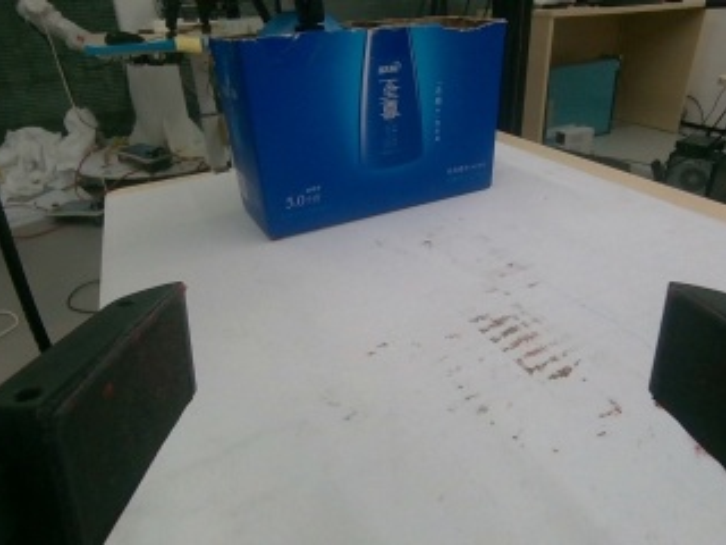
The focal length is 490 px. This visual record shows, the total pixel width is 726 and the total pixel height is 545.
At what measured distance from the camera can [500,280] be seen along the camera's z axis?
0.415 meters

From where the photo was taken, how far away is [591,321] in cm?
35.4

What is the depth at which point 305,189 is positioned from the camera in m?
0.503

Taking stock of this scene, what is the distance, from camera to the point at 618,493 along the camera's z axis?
0.766 feet

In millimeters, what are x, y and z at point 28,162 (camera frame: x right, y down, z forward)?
(-2010, -662, 3001)

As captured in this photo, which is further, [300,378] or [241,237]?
[241,237]

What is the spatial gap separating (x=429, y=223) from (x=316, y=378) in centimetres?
25.3

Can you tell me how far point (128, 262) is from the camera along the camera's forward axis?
0.519 metres

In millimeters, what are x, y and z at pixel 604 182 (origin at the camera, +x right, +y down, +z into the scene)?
(291, -108, 584)

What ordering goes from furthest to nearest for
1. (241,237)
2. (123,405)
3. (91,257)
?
(91,257)
(241,237)
(123,405)

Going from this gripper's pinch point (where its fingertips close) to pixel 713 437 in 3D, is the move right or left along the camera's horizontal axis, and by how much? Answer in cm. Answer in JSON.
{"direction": "right", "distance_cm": 4.7}

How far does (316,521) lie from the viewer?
0.237 m

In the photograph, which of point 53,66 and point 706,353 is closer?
point 706,353

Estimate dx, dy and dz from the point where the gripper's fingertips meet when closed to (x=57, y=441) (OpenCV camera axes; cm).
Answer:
(-4.6, 1.2, -5.6)

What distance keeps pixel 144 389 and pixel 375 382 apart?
0.832 ft

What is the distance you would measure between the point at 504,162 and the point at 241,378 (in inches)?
19.53

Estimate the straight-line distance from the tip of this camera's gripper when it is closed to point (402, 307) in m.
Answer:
0.280

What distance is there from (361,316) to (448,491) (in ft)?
0.543

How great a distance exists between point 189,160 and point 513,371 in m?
2.555

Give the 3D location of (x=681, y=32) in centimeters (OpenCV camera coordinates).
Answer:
(158.6, -119.1, 239.2)

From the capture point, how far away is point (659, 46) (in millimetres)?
2500

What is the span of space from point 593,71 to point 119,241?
2.558m

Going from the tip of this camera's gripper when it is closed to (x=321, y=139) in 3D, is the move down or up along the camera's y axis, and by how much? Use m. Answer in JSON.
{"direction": "up", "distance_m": 0.138}

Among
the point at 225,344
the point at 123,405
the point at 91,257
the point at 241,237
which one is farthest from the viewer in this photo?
the point at 91,257

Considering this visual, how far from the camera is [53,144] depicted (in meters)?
3.016

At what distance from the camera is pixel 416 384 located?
1.025 ft
